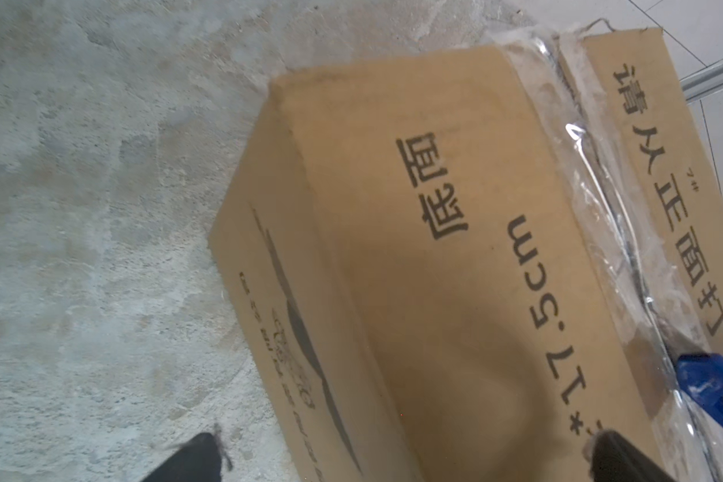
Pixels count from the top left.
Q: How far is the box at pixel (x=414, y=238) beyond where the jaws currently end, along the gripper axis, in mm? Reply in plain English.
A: The remaining forward travel before the fingers are even with the box at pixel (x=414, y=238) is 20 mm.
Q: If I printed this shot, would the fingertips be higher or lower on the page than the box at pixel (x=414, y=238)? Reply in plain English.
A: The fingertips are lower in the shot.
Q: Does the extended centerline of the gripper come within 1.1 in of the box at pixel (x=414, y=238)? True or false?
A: false
